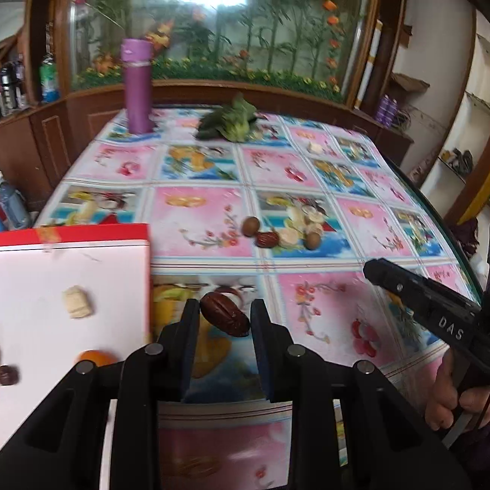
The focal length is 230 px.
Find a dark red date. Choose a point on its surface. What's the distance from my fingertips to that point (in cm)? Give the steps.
Where the fingertips would meet: at (223, 308), depth ≈ 13.1 cm
Dark red date: at (225, 315), depth ≈ 12.1 cm
Forward = object depth - fingertip depth = 12.1 - 13.1 = -1.0 cm
Right of the fingertips ≈ 0.1 cm
Down from the fingertips ≈ 0.1 cm
Distance = sqrt(forward^2 + right^2 + down^2) = sqrt((-1.0)^2 + 0.1^2 + 0.1^2) = 1.0 cm
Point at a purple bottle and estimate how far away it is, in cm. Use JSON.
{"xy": [137, 86], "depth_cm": 36.4}
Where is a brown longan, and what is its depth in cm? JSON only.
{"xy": [250, 226], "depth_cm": 26.3}
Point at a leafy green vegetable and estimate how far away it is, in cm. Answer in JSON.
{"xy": [230, 120], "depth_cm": 39.7}
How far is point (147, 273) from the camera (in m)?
0.20
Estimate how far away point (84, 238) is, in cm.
21.4
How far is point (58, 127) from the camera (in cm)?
97.4
